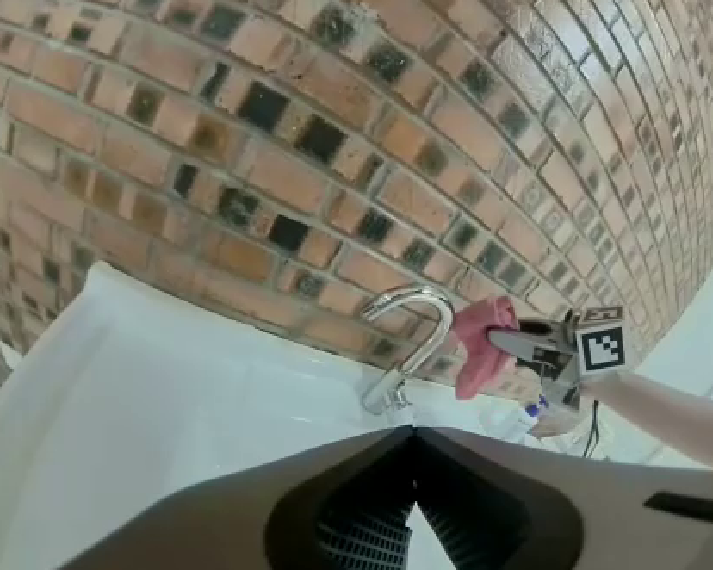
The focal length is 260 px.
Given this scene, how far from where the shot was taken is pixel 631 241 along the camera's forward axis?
1.352 feet

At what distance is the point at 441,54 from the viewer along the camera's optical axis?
247 millimetres

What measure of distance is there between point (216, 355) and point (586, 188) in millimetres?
688

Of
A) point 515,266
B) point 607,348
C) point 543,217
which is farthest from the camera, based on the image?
point 515,266

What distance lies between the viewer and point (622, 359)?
0.199 meters

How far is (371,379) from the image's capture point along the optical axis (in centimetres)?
47.9

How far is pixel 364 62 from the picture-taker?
25.3cm

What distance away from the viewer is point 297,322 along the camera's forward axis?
1.394 feet

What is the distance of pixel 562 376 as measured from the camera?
25.3 centimetres

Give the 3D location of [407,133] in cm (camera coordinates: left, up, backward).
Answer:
(-5.7, 19.2, -29.7)

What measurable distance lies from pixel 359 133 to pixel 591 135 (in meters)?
0.396

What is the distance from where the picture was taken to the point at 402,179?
1.073ft

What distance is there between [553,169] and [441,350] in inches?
15.74

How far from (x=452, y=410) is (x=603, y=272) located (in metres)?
0.511

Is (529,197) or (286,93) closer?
(286,93)

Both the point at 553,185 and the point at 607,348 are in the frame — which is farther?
the point at 553,185

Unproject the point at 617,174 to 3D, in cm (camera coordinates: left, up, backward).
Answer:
(-49.8, 23.1, -32.7)

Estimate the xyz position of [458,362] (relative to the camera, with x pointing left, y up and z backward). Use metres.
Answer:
(-0.223, -0.174, -0.527)

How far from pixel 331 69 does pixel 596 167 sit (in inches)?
18.41

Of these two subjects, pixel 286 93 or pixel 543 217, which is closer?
pixel 286 93

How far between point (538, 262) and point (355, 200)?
0.361 metres

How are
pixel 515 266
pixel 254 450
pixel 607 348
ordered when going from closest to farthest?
pixel 607 348, pixel 254 450, pixel 515 266

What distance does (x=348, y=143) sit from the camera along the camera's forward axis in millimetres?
301
